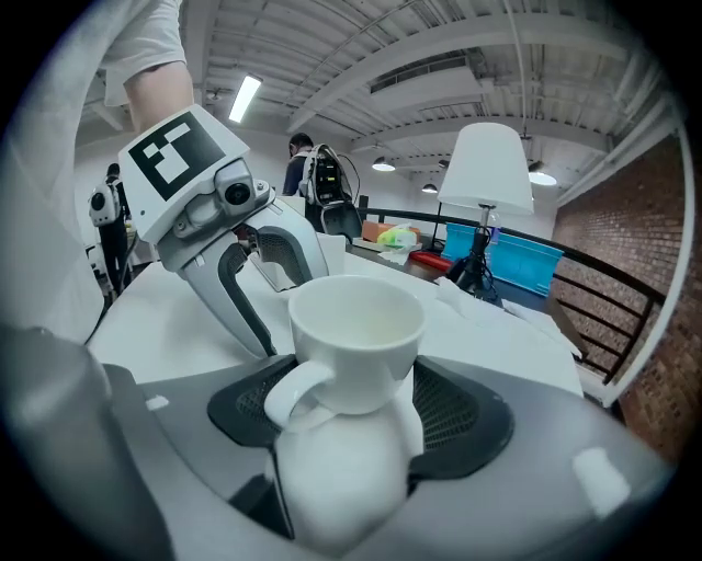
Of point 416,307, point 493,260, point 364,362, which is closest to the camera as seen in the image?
point 364,362

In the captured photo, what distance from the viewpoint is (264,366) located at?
0.222 ft

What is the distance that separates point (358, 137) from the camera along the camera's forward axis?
141.46 inches

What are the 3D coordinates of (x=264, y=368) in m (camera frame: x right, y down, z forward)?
(-0.040, 0.042, 0.065)

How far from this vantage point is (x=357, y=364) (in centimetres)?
6.4

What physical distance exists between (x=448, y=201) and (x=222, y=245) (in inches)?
16.18

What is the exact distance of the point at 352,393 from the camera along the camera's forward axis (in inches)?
2.88

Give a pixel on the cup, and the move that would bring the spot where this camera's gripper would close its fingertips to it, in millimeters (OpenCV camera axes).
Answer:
(358, 329), offset (11, -16, 8)

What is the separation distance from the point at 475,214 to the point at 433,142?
2356 mm

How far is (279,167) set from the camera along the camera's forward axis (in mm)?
3186

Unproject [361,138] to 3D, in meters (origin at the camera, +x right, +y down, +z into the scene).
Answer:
(0.223, -3.625, 3.579)

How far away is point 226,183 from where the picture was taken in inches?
3.24

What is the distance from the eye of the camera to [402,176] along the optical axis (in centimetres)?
513.0

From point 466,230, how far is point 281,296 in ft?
1.968

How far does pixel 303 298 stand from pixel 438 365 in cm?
8.3

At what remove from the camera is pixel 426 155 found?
13.015 ft

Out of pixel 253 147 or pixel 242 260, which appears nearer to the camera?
pixel 242 260

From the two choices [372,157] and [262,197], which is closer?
[262,197]
